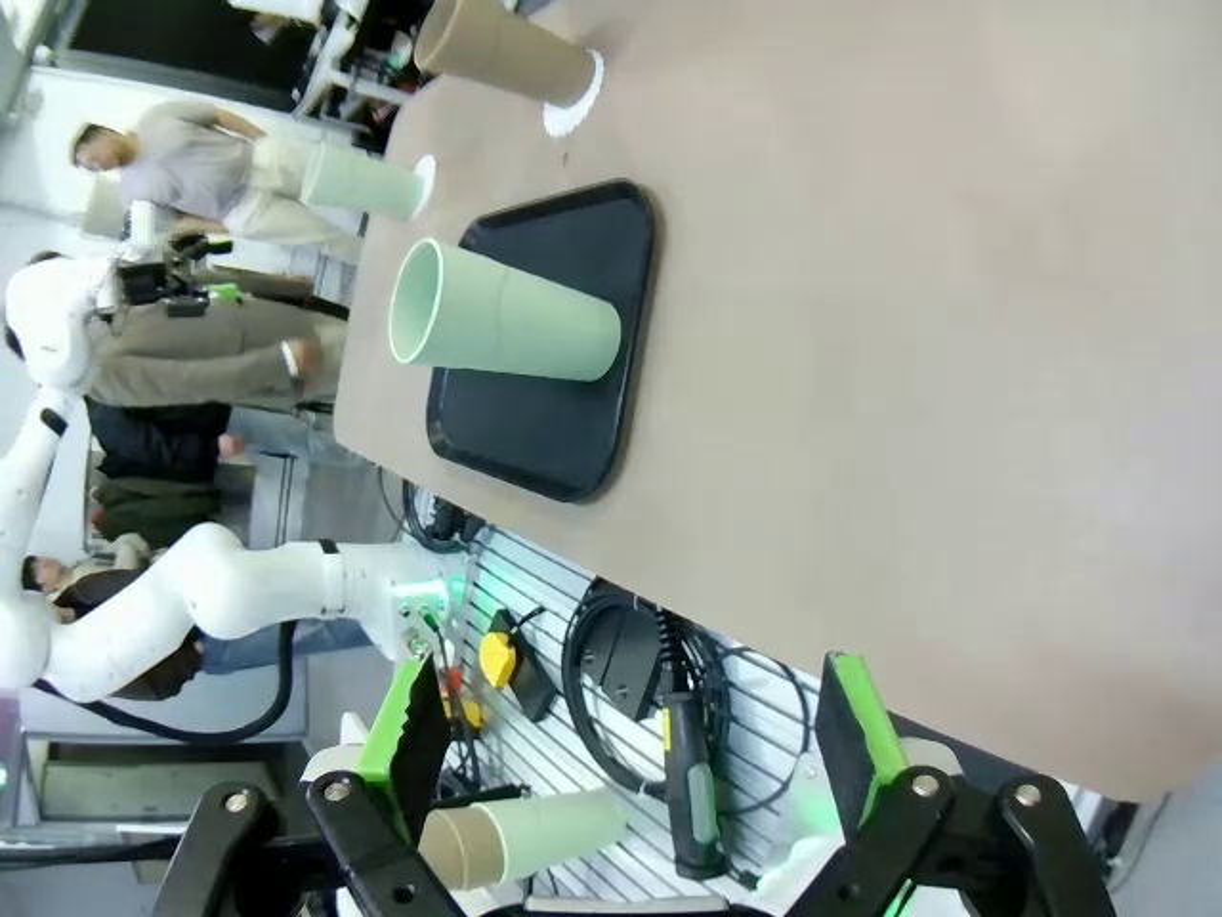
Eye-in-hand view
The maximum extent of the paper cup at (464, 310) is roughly 0.17 meters.
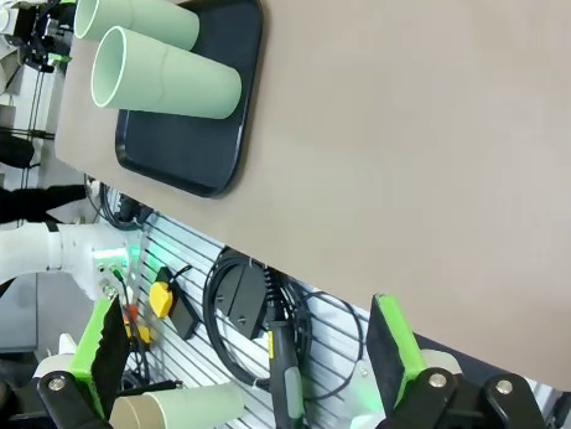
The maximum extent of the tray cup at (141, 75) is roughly 0.17 meters.
